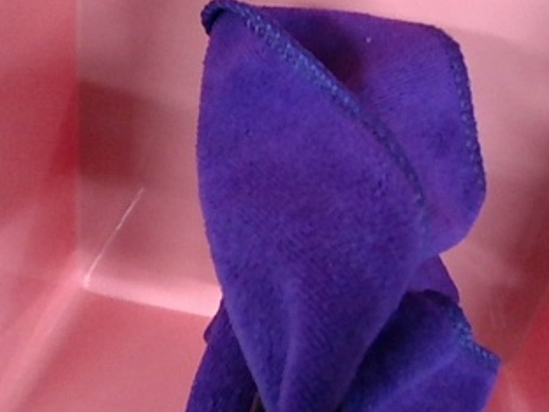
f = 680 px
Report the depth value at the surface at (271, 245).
~0.145 metres

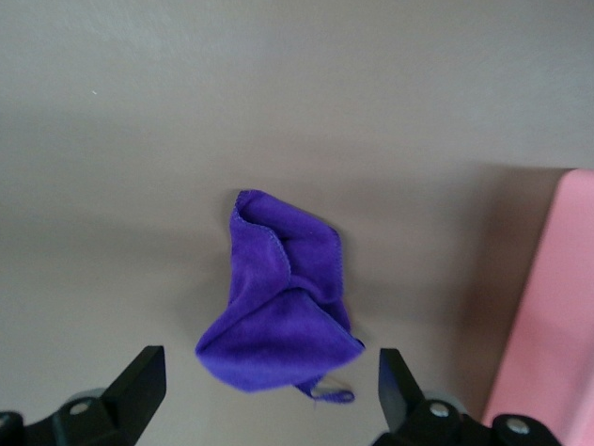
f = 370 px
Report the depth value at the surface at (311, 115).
~0.279 metres

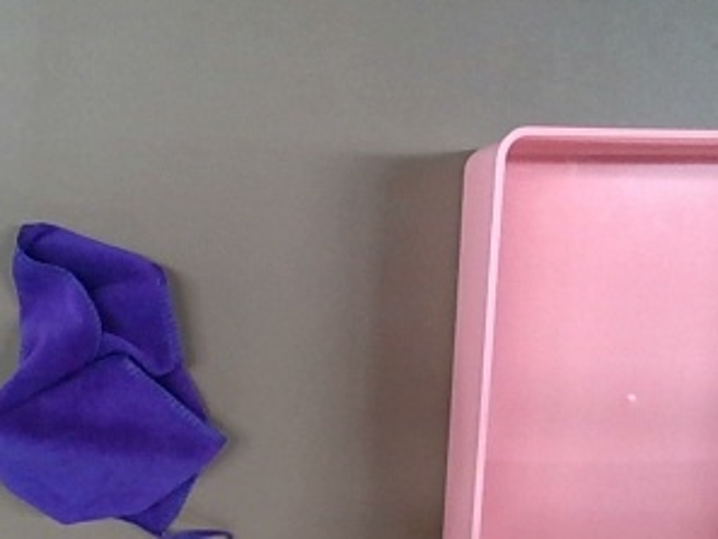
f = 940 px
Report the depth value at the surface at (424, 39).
~0.560 metres

